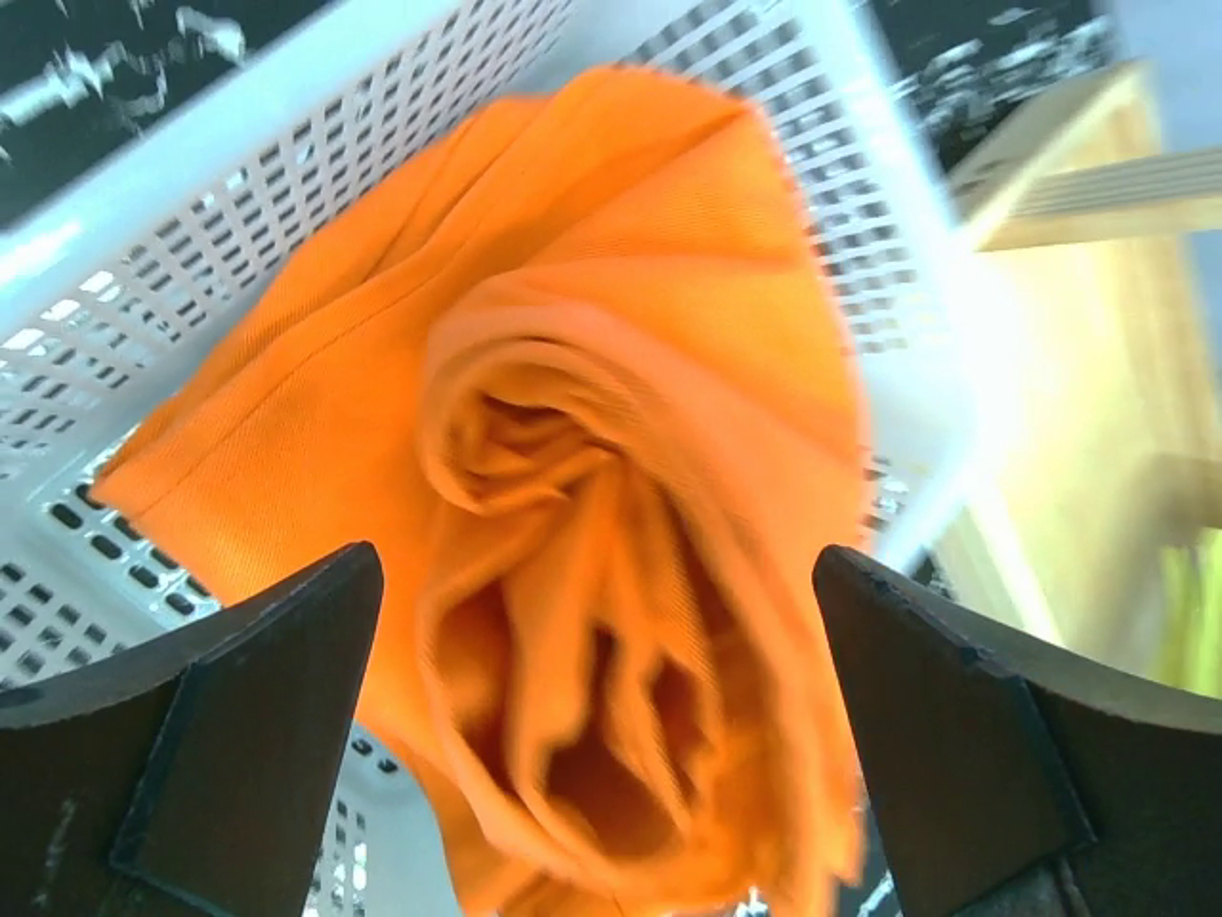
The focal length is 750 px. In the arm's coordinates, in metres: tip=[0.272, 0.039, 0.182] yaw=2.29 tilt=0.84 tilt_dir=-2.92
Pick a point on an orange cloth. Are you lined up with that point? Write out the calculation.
Orange cloth: pixel (554, 373)
Going straight down, the gripper lands at: (479, 493)
Error right in the picture: about 0.018 m
Error up in the picture: about 0.035 m
Picture right, in the arm's axes = (cos(yaw), sin(yaw)) = (cos(2.29), sin(2.29)) = (-0.659, 0.752)
Picture up, in the arm's axes = (-sin(yaw), cos(yaw)) = (-0.752, -0.659)
Move = error right * picture right + error up * picture up = 0.018 * (-0.659, 0.752) + 0.035 * (-0.752, -0.659) = (-0.038, -0.010) m
Goal = tip + move = (0.272, 0.039) + (-0.038, -0.010) = (0.234, 0.029) m
Distance to move = sqrt((-0.038)^2 + (-0.010)^2) = 0.039 m
Lined up (within 0.02 m)? 0.039 >= 0.02, so no
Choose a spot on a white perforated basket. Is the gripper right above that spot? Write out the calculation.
White perforated basket: pixel (125, 277)
Going straight down, the gripper lands at: (479, 493)
Error right in the picture: about -0.085 m
Error up in the picture: about 0.057 m
Picture right, in the arm's axes = (cos(yaw), sin(yaw)) = (cos(2.29), sin(2.29)) = (-0.659, 0.752)
Picture up, in the arm's axes = (-sin(yaw), cos(yaw)) = (-0.752, -0.659)
Move = error right * picture right + error up * picture up = -0.085 * (-0.659, 0.752) + 0.057 * (-0.752, -0.659) = (0.013, -0.101) m
Goal = tip + move = (0.272, 0.039) + (0.013, -0.101) = (0.285, -0.062) m
Distance to move = sqrt(0.013^2 + (-0.101)^2) = 0.102 m
Lined up (within 0.02 m)? 0.102 >= 0.02, so no
